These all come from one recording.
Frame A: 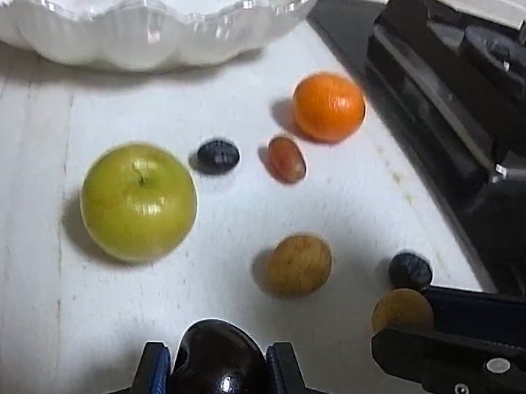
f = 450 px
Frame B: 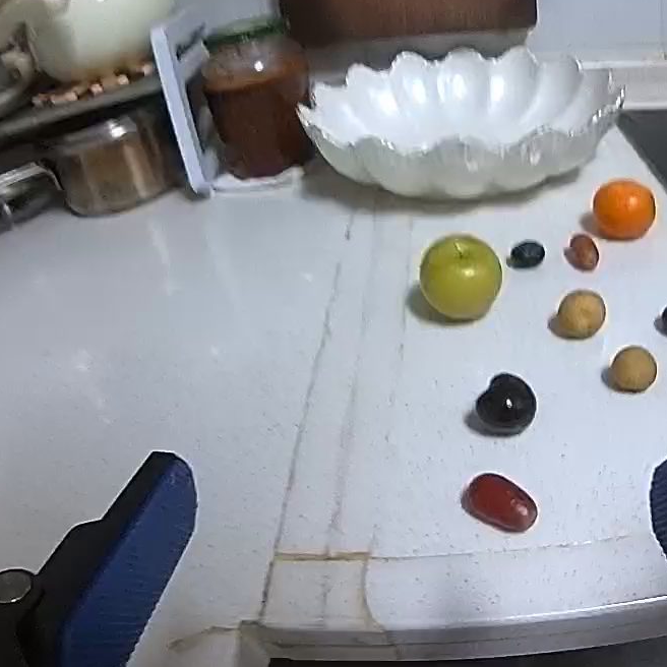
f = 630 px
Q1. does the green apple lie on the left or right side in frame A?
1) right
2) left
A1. 2) left

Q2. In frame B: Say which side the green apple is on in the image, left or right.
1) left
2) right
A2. 2) right

